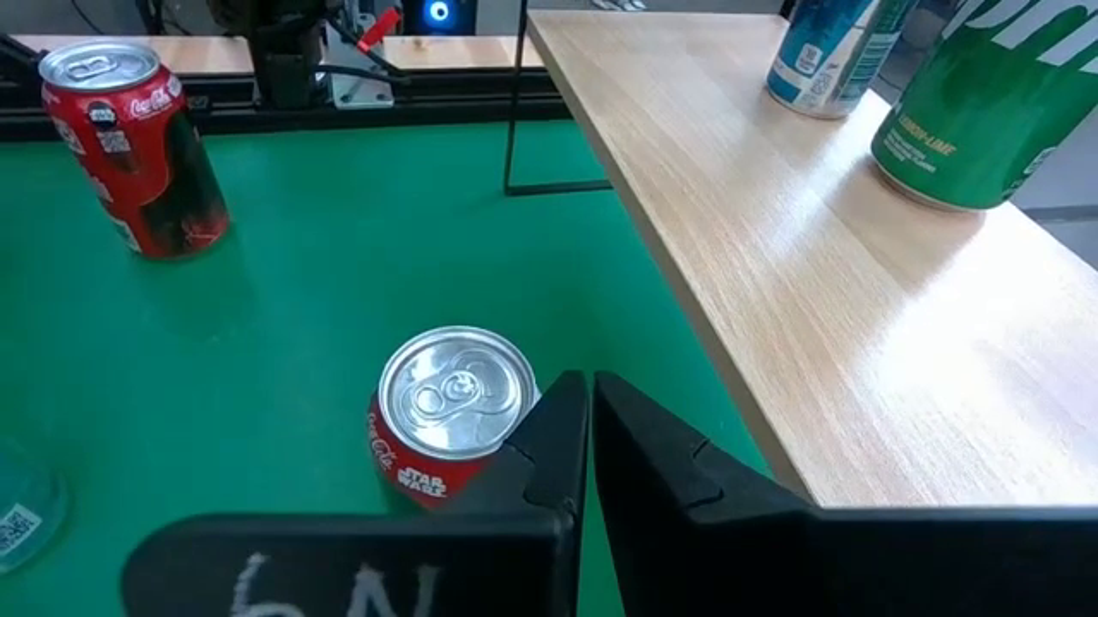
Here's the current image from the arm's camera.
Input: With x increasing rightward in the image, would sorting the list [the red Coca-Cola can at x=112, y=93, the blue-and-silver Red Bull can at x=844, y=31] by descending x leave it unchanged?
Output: No
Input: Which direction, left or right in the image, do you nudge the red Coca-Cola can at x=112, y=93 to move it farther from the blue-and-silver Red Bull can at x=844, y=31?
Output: Left
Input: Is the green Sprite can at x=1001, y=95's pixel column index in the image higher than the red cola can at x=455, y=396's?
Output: Yes
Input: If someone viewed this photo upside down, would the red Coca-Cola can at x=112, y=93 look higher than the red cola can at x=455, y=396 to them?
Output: No
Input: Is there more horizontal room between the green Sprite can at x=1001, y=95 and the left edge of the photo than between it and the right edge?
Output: Yes
